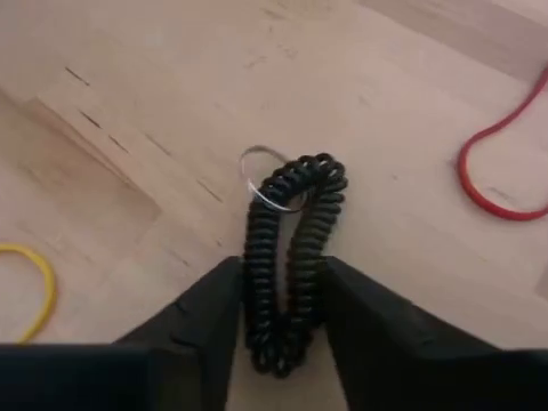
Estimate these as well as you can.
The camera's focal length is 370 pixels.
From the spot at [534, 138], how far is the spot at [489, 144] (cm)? 1.4
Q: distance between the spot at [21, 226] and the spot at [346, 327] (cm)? 10.4
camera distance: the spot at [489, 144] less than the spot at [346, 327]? No
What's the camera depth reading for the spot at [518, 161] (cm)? 11.5
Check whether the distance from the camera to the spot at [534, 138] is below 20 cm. Yes
